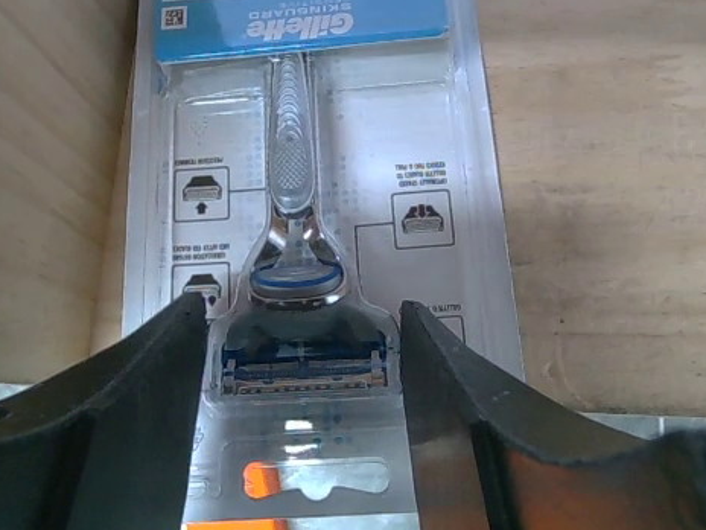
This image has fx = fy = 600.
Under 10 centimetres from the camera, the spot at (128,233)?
No.
